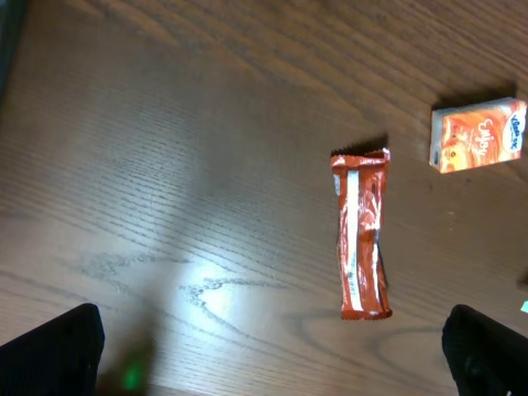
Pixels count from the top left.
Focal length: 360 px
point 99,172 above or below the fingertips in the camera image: above
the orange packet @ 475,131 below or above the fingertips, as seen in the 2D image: above
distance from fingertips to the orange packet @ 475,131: 28.0 centimeters
